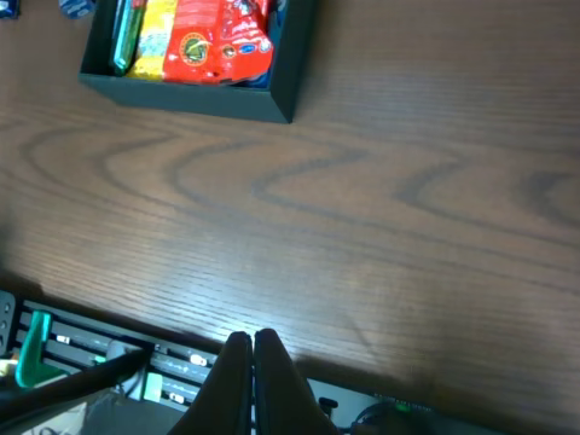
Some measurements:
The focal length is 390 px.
Q: At what distance from the camera does the container at pixel [191, 98] appear (millimeters)? Format: JSON
A: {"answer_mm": 363}
Q: What is the distance between the camera and the point at [363, 271] (millimeters)? Format: JSON
A: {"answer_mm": 360}
Q: How far is the point at [502, 162] from where the picture was taken (millimeters)? Format: JSON
A: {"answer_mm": 348}
Q: When you look at this picture and think about how far things are from the camera, which would you say is nearer, the point at [64, 58] or the point at [496, 163]? Format: JSON
A: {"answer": "point at [496, 163]"}
Q: In three-dimensional space, how far apart are the point at [502, 162] and the container at pixel [191, 98] (millimeters)? Format: JSON
A: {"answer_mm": 279}
Q: Tell me how far into the scene the point at [452, 87] sits, measured from the camera. Answer in millimeters. Format: JSON
A: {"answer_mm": 362}
Q: depth from camera for the point at [12, 305]
Answer in millimeters. Format: JSON
A: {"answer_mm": 396}
Q: What distance separates the point at [54, 300] from the camera (millimeters)? Format: JSON
A: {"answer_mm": 420}
